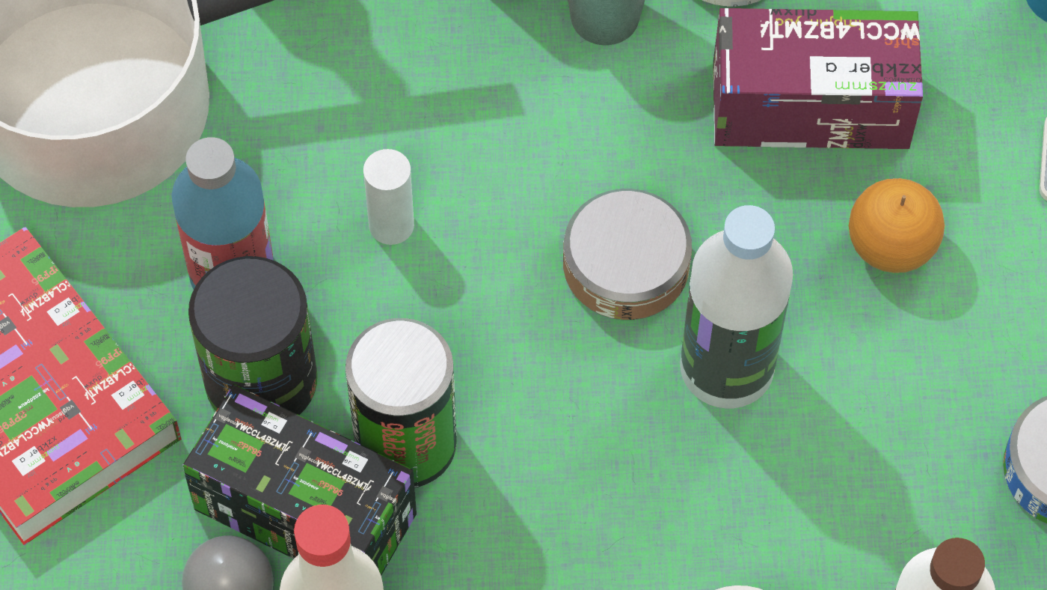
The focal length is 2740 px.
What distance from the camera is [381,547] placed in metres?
1.708

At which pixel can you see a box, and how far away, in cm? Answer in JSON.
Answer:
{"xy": [294, 473], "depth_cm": 169.4}

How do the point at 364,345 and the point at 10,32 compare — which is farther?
the point at 10,32

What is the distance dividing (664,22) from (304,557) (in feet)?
1.905

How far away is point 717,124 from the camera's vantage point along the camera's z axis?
186.0 cm

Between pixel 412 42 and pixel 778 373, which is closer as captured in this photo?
pixel 778 373

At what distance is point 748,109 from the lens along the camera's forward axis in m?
1.841

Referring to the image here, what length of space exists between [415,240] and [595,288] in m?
0.136

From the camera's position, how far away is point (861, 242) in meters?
1.811

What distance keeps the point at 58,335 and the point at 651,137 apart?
42.6 cm

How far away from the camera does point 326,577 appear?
5.019 ft

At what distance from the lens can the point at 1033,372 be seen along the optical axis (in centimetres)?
180.8

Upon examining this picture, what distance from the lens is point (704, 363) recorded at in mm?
1751

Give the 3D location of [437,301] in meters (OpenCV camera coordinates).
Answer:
(-0.058, 0.004, 1.831)

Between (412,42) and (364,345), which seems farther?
(412,42)

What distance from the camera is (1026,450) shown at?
5.723 feet

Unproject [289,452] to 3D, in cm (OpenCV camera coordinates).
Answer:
(-14.5, 9.8, 170.0)

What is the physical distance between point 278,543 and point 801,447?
0.344 meters
